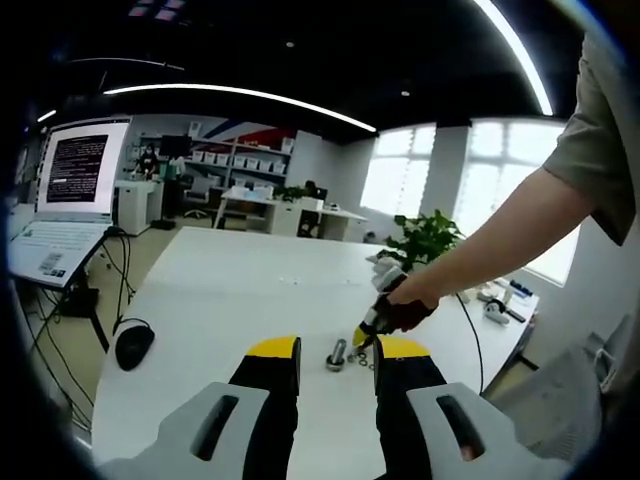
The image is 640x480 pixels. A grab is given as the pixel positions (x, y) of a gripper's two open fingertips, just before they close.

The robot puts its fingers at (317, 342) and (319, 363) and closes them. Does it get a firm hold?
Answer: No

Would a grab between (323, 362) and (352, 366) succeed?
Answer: No

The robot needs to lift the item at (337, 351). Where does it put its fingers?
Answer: [[330, 347], [347, 359]]

